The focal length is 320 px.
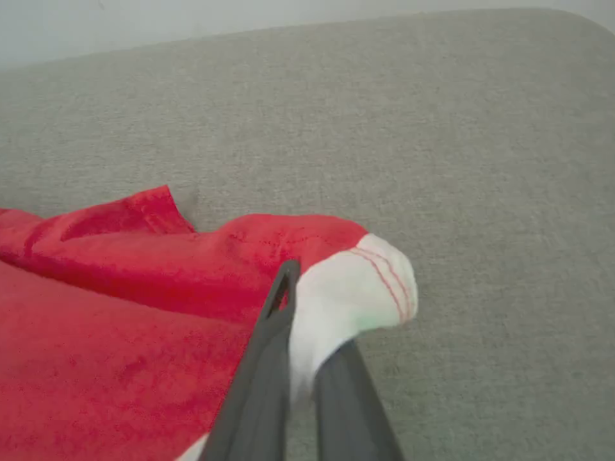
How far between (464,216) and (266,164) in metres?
0.122

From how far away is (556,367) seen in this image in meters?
0.141

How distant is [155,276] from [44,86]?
0.855 feet

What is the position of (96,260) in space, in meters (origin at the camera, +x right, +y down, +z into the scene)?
(-0.099, 0.014, 0.146)

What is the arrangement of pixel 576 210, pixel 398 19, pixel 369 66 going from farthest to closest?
pixel 398 19 > pixel 369 66 > pixel 576 210

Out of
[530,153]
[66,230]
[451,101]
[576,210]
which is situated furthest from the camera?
[451,101]

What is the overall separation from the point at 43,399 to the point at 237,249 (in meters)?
0.101

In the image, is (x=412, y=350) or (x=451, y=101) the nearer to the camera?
(x=412, y=350)

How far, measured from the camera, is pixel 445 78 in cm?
24.4

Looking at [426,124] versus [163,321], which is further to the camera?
[426,124]

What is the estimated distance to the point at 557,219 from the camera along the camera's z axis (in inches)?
6.98

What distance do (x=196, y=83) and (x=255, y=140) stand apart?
0.296 ft

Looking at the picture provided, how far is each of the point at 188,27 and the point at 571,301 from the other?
509mm

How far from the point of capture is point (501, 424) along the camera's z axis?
132 millimetres

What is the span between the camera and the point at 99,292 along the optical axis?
15.0 centimetres

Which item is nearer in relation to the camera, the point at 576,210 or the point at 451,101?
the point at 576,210

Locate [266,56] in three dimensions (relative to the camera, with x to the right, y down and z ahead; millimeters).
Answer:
(-35, -150, 270)

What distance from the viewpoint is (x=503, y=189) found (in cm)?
18.8

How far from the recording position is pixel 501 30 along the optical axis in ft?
0.936

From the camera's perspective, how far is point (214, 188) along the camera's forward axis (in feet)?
0.632

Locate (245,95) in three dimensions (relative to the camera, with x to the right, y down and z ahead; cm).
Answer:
(-4.8, -10.4, 24.1)

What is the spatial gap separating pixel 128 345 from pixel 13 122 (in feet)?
0.791

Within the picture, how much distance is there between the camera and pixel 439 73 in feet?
0.810
